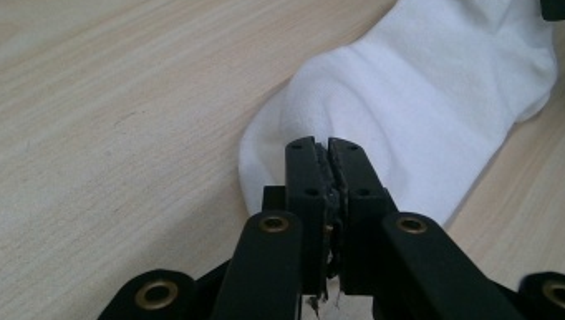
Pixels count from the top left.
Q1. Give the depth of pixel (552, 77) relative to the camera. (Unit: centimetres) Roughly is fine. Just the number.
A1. 18

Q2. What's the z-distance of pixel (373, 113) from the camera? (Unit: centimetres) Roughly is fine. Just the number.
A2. 14

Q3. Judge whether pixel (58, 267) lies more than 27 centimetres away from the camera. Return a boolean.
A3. False

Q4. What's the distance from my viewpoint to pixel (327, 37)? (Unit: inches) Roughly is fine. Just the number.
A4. 7

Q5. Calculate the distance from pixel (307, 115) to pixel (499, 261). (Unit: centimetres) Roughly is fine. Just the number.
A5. 10

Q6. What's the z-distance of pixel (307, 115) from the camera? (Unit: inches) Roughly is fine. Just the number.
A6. 4

